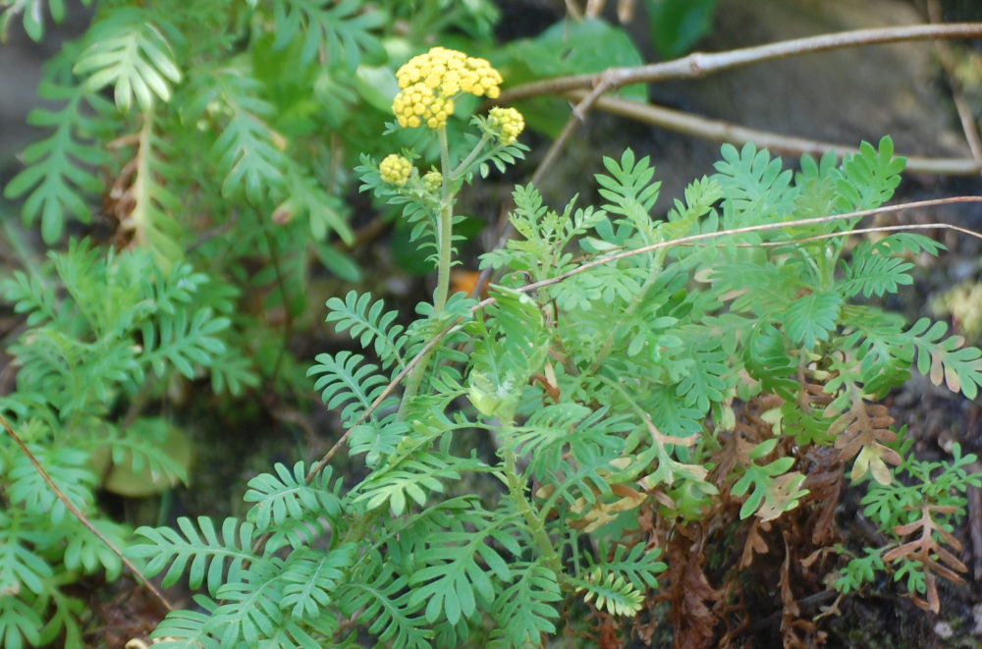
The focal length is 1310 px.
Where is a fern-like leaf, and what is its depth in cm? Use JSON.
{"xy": [196, 551], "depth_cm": 42.5}
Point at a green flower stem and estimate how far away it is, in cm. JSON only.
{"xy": [442, 264], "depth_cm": 42.5}
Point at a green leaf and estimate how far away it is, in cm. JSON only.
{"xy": [130, 58], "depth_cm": 55.1}
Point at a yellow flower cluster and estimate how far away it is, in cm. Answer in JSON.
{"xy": [440, 85], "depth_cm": 41.2}
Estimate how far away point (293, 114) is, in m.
0.640
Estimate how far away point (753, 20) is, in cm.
78.8
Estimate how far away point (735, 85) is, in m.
0.772
